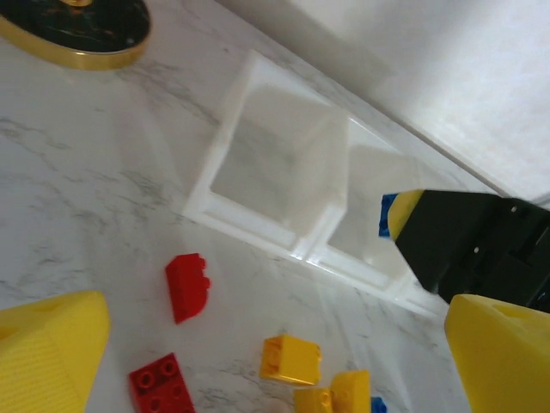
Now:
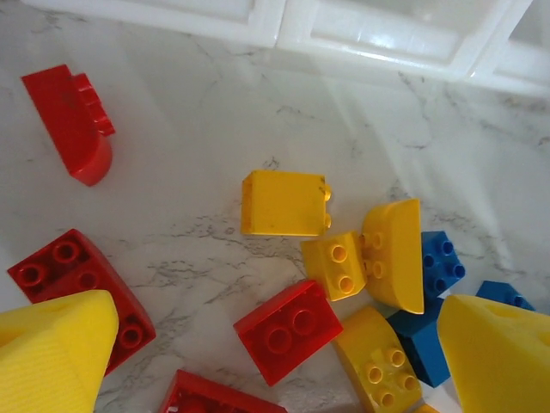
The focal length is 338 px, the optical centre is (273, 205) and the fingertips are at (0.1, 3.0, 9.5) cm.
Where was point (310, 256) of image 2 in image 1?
[303, 400]
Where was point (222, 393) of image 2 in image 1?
out of view
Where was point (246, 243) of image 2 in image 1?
[261, 384]
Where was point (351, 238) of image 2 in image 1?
[329, 391]
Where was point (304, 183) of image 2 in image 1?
[309, 348]
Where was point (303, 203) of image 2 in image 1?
[308, 361]
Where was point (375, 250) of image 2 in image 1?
[342, 403]
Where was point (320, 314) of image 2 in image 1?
out of view
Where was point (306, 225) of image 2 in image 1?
[308, 376]
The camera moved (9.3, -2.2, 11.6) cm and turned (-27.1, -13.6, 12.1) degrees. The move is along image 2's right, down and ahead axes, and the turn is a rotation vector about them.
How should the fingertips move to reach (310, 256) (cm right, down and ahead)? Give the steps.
Same point in image 1: (303, 400)
Lens distortion: small
Corrected for the turn = (303, 400) rotated by (27.1, 13.6, -12.1) degrees = (400, 210)
Disparity in x = 400 − 310 = 90 px
Pixels from centre = 400 − 273 = 127 px
Depth = (focal length × move right − pixels from centre × move ahead) ÷ disparity = (338 × 9.3 − 127 × 11.6) ÷ 90 = (3143.4 − 1473.2) ÷ 90 = 1670.2 ÷ 90 = 18.6 cm
Right of the camera = (x − centre x) × depth ÷ focal length = (310 − 273) × 18.6 ÷ 338 = 2.0 cm
Down from the camera = (y − centre y) × depth ÷ focal length = (256 − 205) × 18.6 ÷ 338 = 2.8 cm
From the fingertips = (right, down, depth) − fingertips = (2.0, 2.8, 18.6) − (0.1, 3.0, 9.5) = (1.9, -0.2, 9.1) cm
Between the fingers? no
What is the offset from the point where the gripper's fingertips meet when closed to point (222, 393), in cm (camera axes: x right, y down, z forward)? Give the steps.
Same point in image 1: out of view, so can't triangulate
Depth by eye ≈ 16.5 cm
Right of the camera ≈ -2.6 cm
Down from the camera ≈ 9.3 cm
From the fingertips = (right, down, depth) − fingertips = (-2.6, 9.3, 16.5) − (0.1, 3.0, 9.5) = (-2.7, 6.3, 7.0) cm
Between the fingers? no
